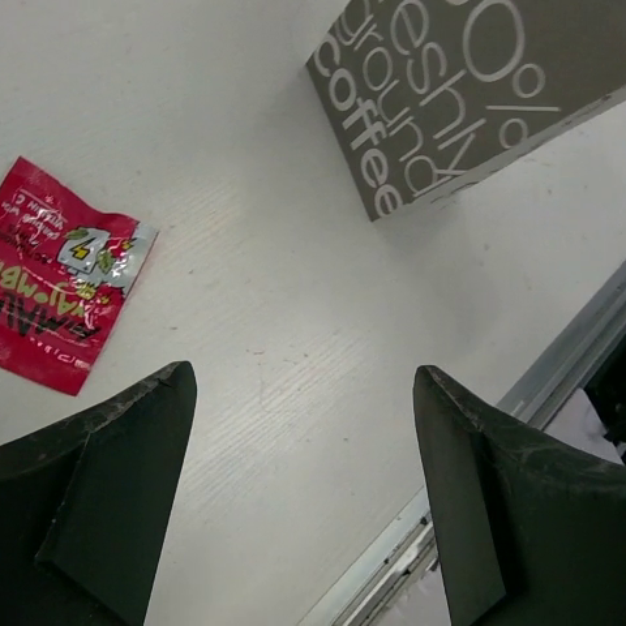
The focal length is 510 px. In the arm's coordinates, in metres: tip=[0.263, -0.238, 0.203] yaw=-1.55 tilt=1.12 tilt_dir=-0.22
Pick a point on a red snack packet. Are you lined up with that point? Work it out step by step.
Red snack packet: pixel (33, 290)
Where the gripper would land if lowered straight down: (180, 394)
Gap right in the picture ~ -0.085 m
Gap up in the picture ~ 0.055 m
Picture right, in the arm's axes = (cos(yaw), sin(yaw)) = (cos(-1.55), sin(-1.55)) = (0.021, -1.000)
Picture up, in the arm's axes = (-sin(yaw), cos(yaw)) = (1.000, 0.021)
Move = gap right * picture right + gap up * picture up = -0.085 * (0.021, -1.000) + 0.055 * (1.000, 0.021) = (0.053, 0.086) m
Goal = tip + move = (0.263, -0.238) + (0.053, 0.086) = (0.316, -0.152) m
Length of the move = sqrt(0.053**2 + 0.086**2) = 0.101 m
Lined up (within 0.02 m)? 0.101 >= 0.02, so no
